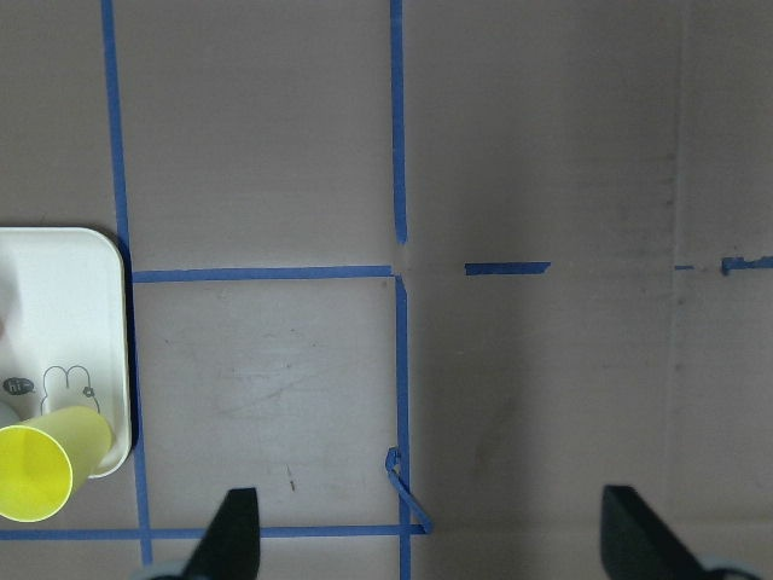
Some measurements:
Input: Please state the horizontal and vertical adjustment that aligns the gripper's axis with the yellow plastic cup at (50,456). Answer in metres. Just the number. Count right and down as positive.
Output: -0.305, 0.116
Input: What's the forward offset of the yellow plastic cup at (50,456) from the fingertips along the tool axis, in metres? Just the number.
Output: 0.309
